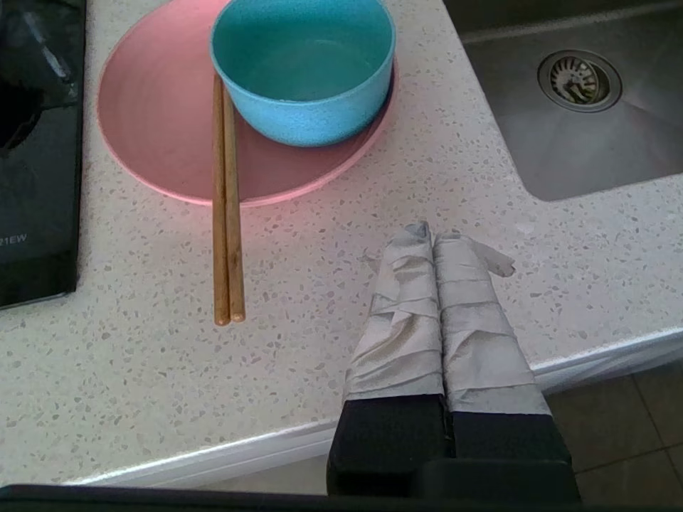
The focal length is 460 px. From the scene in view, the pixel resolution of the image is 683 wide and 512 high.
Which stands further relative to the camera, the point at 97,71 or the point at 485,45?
the point at 485,45

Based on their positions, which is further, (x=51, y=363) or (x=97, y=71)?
(x=97, y=71)

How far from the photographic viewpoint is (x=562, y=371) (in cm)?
26.1

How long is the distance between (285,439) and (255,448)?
0.062ft

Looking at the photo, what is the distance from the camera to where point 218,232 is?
9.94 inches

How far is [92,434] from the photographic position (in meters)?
0.260

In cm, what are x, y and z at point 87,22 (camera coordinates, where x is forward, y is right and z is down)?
(39.5, -20.4, -19.0)

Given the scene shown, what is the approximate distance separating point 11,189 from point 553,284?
1.178 feet

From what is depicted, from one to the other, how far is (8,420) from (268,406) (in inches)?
5.64

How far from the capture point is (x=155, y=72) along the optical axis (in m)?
0.351

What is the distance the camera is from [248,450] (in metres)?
0.263

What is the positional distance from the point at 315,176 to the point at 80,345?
0.559 ft

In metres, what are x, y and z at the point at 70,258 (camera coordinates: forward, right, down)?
(0.302, -0.167, 0.002)

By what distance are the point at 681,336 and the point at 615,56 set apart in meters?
0.524

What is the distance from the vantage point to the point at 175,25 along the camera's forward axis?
362 millimetres

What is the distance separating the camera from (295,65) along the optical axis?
1.115 ft

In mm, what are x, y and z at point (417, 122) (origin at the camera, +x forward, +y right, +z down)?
(329, 55, -95)

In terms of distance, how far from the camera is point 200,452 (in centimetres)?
25.2

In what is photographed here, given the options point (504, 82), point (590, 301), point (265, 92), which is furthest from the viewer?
point (504, 82)

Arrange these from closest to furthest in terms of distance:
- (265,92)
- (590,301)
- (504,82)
(590,301) < (265,92) < (504,82)

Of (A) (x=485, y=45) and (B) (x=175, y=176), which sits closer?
(B) (x=175, y=176)

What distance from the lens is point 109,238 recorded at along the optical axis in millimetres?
311

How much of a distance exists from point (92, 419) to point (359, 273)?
0.554 ft
